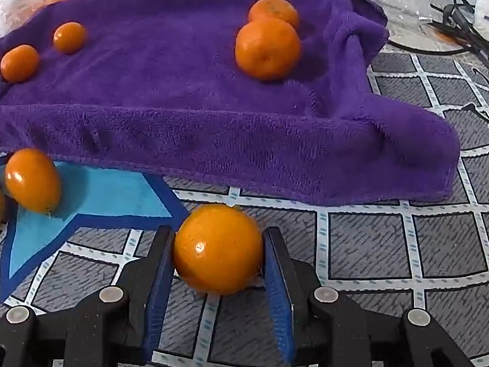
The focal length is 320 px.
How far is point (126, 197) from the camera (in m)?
0.16
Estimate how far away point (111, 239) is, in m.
0.14
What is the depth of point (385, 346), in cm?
6.1
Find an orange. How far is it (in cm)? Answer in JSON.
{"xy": [217, 249], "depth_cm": 10.0}
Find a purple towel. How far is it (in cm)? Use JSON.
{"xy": [172, 93], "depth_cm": 20.3}
